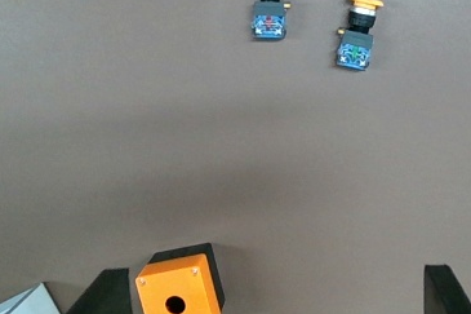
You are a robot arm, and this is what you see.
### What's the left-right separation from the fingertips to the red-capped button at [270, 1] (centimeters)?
Left: 2.9 cm.

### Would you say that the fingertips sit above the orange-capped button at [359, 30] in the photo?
No.

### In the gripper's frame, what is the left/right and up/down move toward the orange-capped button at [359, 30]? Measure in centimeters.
Right: 6.8 cm, then up: 8.4 cm.

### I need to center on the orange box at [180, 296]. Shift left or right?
Left.

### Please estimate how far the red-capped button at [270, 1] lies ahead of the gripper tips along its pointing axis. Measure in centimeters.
39.0 cm.

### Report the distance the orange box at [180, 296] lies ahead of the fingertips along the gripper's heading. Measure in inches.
13.8 in.

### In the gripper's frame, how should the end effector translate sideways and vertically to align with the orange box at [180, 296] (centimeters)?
Left: 12.6 cm, then down: 19.9 cm.

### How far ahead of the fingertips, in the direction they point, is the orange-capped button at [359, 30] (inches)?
15.3 in.

